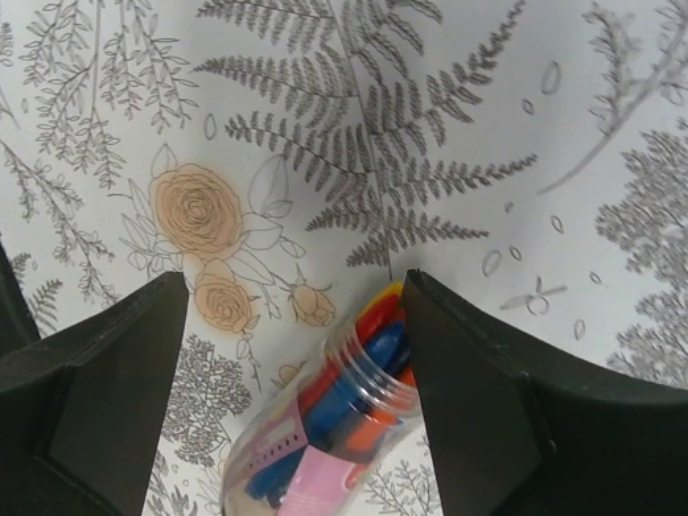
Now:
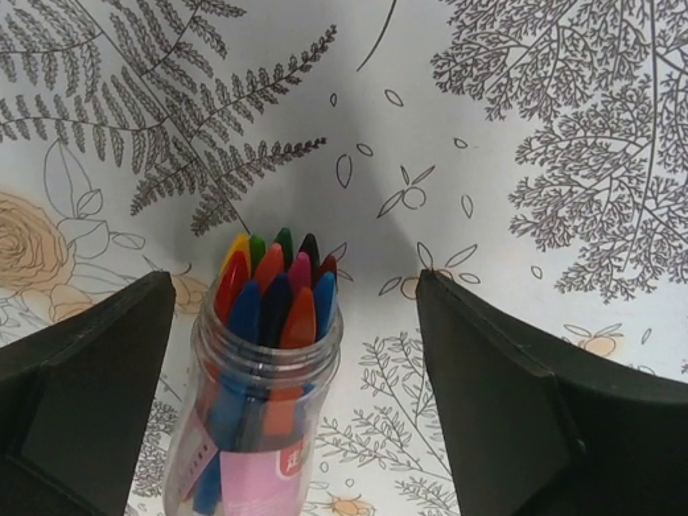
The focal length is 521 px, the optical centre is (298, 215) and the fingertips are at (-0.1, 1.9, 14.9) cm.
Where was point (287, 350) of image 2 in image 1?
[399, 382]
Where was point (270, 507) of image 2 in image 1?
[319, 509]
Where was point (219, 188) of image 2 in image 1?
[386, 237]
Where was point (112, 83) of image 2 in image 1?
[345, 132]
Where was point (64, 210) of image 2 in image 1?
[255, 206]
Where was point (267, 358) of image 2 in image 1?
[382, 381]
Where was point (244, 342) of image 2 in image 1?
[371, 361]
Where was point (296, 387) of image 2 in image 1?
[391, 414]
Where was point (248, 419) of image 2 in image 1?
[344, 424]
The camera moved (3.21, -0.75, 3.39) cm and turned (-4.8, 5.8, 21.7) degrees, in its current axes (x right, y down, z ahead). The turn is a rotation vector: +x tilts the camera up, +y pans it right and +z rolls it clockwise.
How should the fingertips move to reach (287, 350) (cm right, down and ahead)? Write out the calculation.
In image 1: (399, 382)
Lens distortion: small
With the camera's turn undone = (399, 382) rotated by (4.8, -5.8, -21.7) degrees = (389, 296)
Parallax in x = 389 - 287 = 102 px
Pixels from centre = 389 - 298 = 91 px
Depth = (focal length * move right - pixels from centre * move ahead) / parallax = (521 * 3.21 - 91 * 3.39) / 102 = (1672.41 - 308.49) / 102 = 1363.92 / 102 = 13.4 cm
Right of the camera = (x - centre x) * depth / focal length = (287 - 298) * 13.4 / 521 = -0.3 cm
Down from the camera = (y - centre y) * depth / focal length = (350 - 215) * 13.4 / 521 = 3.5 cm
Offset = (right, down, depth) - fingertips = (-0.3, 3.5, 13.4) - (-0.1, 1.9, 14.9) = (-0.2, 1.6, -1.5) cm
Would closing now pinch that exact spot? yes
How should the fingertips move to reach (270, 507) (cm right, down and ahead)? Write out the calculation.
In image 1: (319, 509)
Lens distortion: small
With the camera's turn undone = (319, 509) rotated by (4.8, -5.8, -21.7) degrees = (362, 435)
Parallax in x = 362 - 270 = 92 px
Pixels from centre = 362 - 298 = 64 px
Depth = (focal length * move right - pixels from centre * move ahead) / parallax = (521 * 3.21 - 64 * 3.39) / 92 = (1672.41 - 216.96) / 92 = 1455.45 / 92 = 15.8 cm
Right of the camera: about -0.9 cm
Down from the camera: about 9.0 cm
Offset = (right, down, depth) - fingertips = (-0.9, 9.0, 15.8) - (-0.1, 1.9, 14.9) = (-0.8, 7.1, 0.9) cm
Would closing now pinch that exact spot? no
